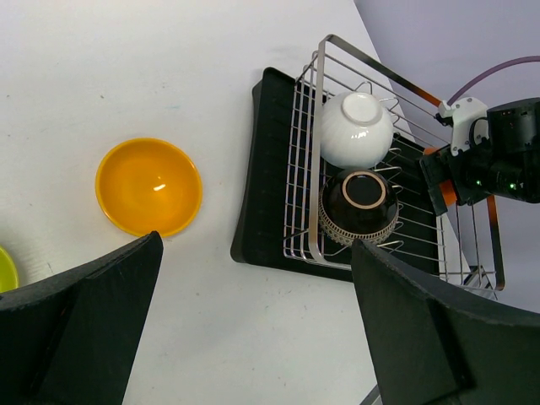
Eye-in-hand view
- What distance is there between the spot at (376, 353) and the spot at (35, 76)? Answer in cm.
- 43.9 cm
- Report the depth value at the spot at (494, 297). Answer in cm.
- 79.4 cm
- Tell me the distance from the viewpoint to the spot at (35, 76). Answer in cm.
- 36.8 cm
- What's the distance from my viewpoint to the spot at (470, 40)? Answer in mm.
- 643 mm
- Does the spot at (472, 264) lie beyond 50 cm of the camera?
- Yes
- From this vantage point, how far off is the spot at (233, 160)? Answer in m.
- 0.481 m
